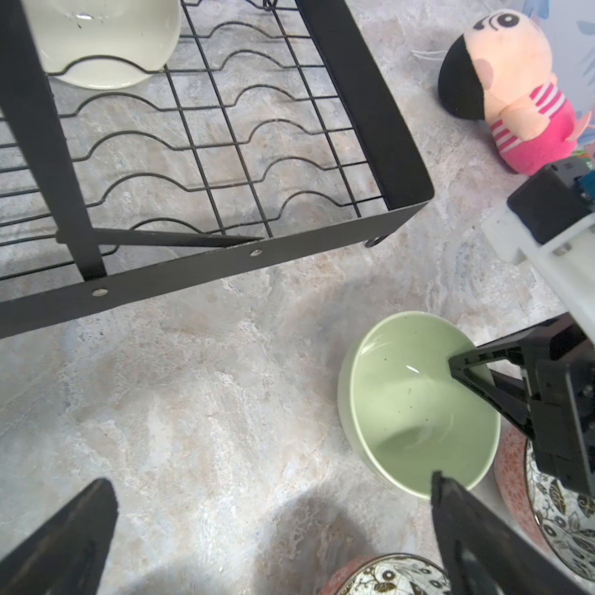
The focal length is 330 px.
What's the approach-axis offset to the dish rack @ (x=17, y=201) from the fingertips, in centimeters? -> about 18.0 cm
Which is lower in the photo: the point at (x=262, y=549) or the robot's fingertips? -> the point at (x=262, y=549)
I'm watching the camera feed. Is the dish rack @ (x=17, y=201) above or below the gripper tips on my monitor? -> above
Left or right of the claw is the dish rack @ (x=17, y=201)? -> left
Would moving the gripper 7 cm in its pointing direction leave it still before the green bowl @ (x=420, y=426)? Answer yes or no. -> yes
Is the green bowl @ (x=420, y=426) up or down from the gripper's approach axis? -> down
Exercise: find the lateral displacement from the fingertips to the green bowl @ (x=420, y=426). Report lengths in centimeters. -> right by 11.5 cm
